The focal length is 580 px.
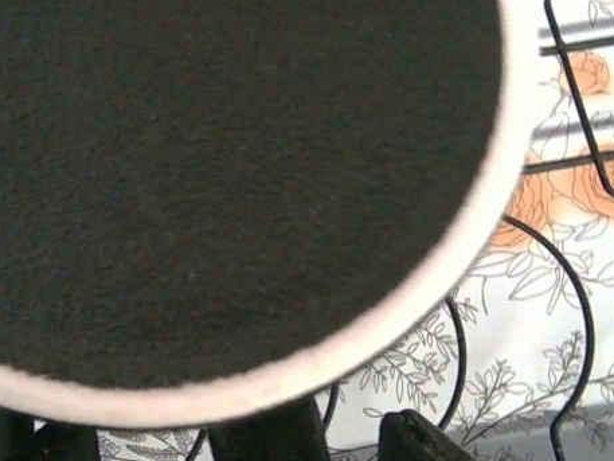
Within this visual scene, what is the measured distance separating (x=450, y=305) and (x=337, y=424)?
5.2 cm

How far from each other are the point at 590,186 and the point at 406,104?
0.571ft

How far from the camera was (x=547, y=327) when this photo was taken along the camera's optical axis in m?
0.197

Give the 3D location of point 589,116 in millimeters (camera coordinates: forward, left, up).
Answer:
(218, -97, 40)

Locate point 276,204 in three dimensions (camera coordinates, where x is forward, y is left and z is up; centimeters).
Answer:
(5.7, 0.3, 0.2)

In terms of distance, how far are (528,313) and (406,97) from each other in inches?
6.13

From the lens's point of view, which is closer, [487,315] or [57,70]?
[57,70]

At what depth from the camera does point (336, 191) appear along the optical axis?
0.057 meters

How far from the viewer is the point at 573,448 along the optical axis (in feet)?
0.616

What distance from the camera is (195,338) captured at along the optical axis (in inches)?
2.04

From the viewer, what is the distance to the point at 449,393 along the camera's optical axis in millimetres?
188

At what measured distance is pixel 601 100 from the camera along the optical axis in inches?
8.65

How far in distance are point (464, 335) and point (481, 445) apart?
0.033 metres

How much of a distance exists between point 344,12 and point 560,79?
7.20 inches

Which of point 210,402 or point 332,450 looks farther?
point 332,450

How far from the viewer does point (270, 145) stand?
0.058 meters

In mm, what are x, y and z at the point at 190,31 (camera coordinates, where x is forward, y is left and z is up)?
(61, 13, 21)

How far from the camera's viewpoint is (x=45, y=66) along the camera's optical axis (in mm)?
58

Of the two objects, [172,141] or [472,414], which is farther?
[472,414]

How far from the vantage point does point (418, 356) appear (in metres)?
0.190

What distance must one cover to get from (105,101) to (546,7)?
0.697ft
